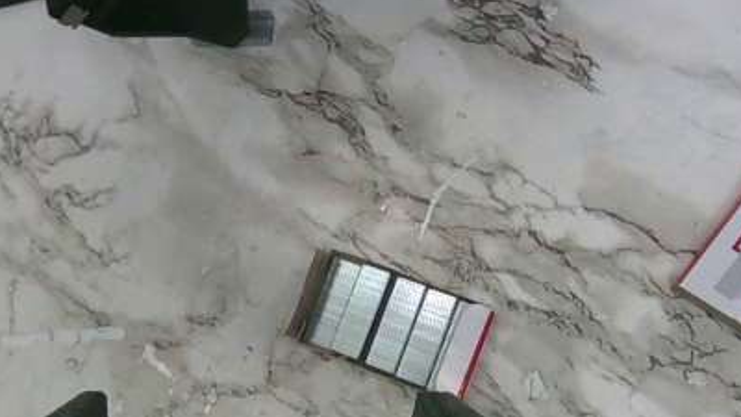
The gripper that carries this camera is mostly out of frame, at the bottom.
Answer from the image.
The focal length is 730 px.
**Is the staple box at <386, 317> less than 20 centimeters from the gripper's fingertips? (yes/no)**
yes

